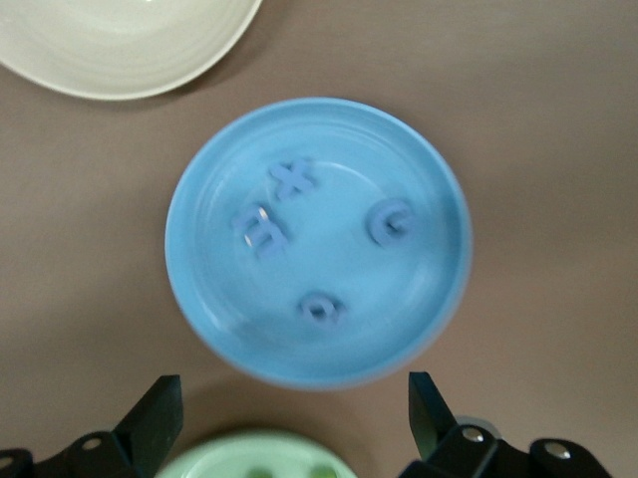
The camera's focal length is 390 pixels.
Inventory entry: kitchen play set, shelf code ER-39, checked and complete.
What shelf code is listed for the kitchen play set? ER-39
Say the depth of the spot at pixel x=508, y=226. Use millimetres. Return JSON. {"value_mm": 281}
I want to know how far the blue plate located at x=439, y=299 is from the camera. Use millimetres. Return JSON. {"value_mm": 271}
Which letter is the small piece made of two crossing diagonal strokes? The letter X
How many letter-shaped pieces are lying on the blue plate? There are four letter-shaped pieces on the blue plate.
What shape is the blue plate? The blue plate is round.
